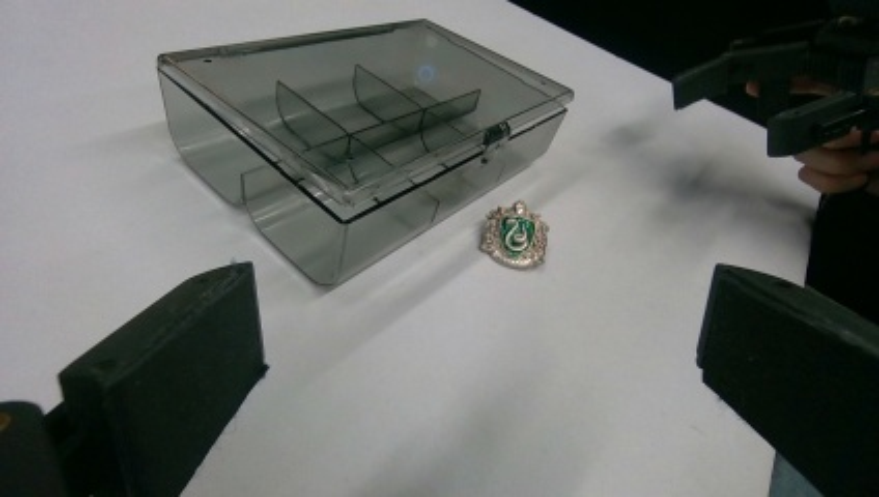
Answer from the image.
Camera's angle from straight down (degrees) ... 47
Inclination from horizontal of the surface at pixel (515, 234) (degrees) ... 23
